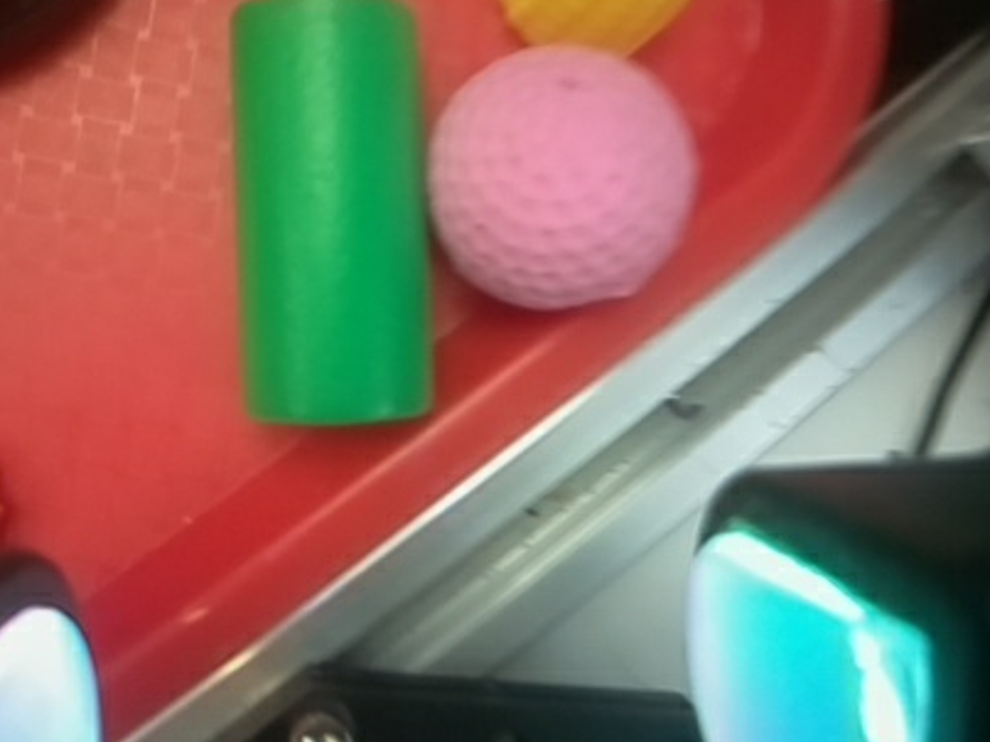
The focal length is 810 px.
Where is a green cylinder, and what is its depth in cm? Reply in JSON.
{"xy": [332, 200], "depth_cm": 11.4}
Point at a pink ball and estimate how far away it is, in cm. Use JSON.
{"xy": [561, 156], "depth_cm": 11.3}
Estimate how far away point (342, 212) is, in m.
0.11
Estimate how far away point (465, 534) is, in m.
0.13
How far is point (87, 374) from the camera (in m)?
0.14
